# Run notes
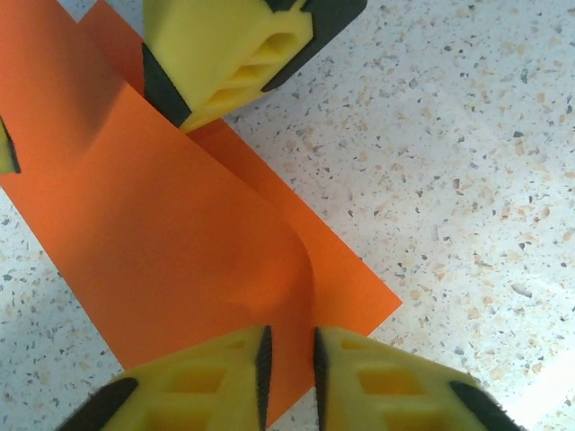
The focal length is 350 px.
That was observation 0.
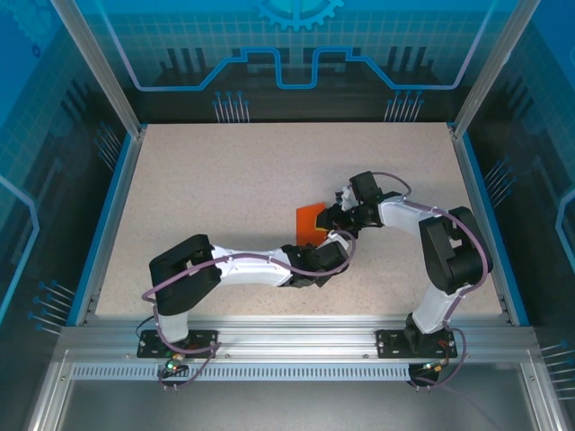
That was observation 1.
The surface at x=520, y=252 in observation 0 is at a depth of 11.3 centimetres.
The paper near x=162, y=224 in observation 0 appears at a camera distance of 14.2 centimetres.
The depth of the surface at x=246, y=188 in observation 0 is 13.6 centimetres.
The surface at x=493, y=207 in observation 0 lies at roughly 11.7 centimetres from the camera.
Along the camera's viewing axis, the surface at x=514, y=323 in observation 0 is 11.1 centimetres out.
